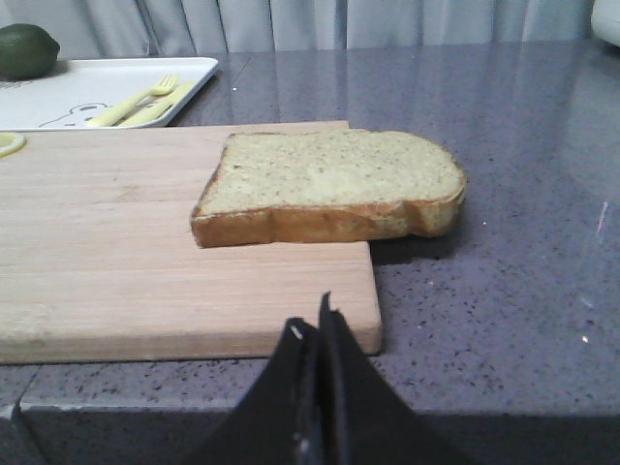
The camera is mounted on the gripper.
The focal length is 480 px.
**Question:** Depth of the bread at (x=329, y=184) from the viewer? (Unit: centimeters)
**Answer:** 25.7 cm

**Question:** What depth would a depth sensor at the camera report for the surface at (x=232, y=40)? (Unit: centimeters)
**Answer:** 72.2 cm

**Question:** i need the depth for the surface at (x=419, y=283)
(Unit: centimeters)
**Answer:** 23.5 cm

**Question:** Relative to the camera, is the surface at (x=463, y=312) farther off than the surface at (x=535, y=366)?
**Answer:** yes

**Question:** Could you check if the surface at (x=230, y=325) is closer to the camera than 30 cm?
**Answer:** yes

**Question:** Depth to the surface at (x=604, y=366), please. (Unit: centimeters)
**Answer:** 18.7 cm

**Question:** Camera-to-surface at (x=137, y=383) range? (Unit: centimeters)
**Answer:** 18.9 cm

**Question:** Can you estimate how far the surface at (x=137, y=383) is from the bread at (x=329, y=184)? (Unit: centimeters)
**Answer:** 13.4 cm

